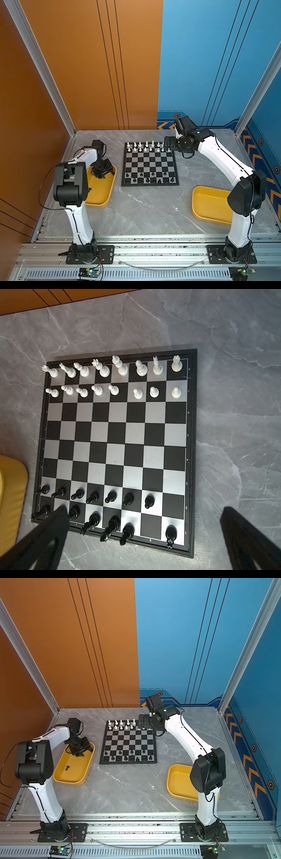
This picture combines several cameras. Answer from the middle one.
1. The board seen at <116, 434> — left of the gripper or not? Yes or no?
yes
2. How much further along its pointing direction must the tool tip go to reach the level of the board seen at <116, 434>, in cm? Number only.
19.3
